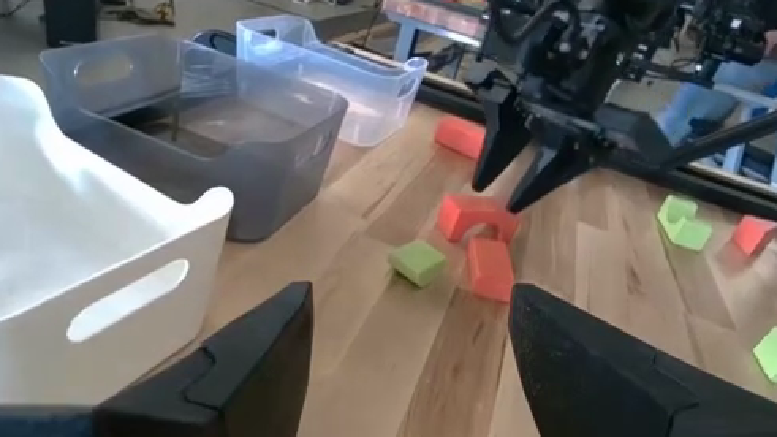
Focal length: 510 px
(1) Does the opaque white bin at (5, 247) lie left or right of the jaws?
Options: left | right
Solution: left
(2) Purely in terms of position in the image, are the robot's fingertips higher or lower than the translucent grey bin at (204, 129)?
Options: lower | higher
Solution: lower
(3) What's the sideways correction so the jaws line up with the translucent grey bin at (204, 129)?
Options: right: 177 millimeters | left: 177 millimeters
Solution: left: 177 millimeters
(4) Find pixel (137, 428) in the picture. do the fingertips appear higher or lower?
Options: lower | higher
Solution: higher
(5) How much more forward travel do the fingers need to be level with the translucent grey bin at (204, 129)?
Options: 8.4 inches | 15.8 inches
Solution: 15.8 inches
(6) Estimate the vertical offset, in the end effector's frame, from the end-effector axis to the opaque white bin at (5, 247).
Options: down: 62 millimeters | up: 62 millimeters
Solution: down: 62 millimeters
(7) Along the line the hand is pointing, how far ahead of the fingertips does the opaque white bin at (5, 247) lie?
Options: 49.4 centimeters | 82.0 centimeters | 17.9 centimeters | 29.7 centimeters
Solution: 17.9 centimeters
